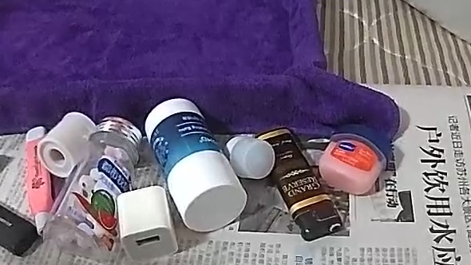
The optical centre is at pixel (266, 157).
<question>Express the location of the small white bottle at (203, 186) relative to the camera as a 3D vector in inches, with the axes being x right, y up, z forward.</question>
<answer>(-1.5, -0.4, 9.5)</answer>
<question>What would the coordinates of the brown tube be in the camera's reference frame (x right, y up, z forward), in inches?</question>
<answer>(0.7, -0.8, 10.3)</answer>
